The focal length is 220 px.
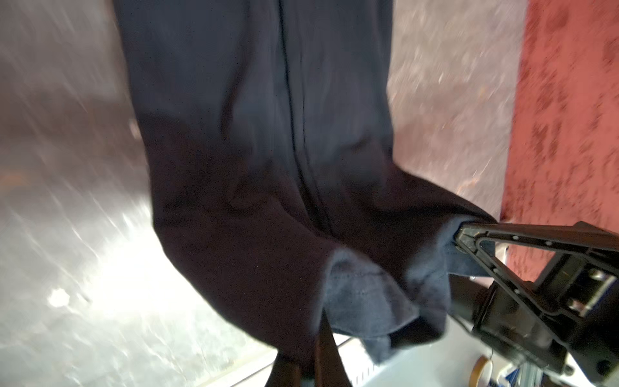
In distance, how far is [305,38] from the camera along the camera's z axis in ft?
0.600

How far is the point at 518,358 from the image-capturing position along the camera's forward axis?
25.9 cm

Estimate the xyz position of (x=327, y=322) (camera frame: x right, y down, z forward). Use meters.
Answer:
(0.007, 0.046, 0.081)

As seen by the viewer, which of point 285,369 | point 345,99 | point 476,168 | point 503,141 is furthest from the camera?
point 503,141

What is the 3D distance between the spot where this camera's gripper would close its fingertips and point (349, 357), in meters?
0.267

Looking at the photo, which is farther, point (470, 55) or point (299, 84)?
point (470, 55)

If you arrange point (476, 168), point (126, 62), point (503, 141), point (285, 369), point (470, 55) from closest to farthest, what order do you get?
point (285, 369), point (126, 62), point (470, 55), point (476, 168), point (503, 141)

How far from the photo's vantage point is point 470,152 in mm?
394

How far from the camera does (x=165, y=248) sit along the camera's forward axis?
14.6 centimetres

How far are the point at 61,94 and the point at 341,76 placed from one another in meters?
0.205

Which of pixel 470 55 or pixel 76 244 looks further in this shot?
pixel 470 55

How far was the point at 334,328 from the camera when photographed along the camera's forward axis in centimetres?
10.8

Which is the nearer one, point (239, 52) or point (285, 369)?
point (285, 369)

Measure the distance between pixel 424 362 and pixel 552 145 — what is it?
50.0 centimetres

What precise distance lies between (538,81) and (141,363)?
0.782m

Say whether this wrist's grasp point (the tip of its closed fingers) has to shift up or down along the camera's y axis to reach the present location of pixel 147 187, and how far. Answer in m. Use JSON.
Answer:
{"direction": "up", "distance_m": 0.053}

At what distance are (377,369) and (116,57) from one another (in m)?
0.453

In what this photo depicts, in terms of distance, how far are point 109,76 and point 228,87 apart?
73 mm

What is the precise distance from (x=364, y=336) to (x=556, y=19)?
690 millimetres

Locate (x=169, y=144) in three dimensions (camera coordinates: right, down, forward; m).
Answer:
(-0.096, -0.030, 0.150)

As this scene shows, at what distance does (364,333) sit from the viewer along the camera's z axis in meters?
0.112

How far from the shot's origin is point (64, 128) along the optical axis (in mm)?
133

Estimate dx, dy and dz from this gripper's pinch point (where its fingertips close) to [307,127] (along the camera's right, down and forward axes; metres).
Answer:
(-0.001, -0.104, 0.098)

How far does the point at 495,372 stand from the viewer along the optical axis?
55.8 centimetres

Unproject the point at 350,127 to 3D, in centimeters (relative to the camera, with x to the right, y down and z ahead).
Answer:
(4.5, -6.2, 22.3)

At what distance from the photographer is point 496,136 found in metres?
0.435

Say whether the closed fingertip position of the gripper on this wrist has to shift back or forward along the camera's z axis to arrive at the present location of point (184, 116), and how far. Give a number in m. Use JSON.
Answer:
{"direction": "forward", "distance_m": 0.056}
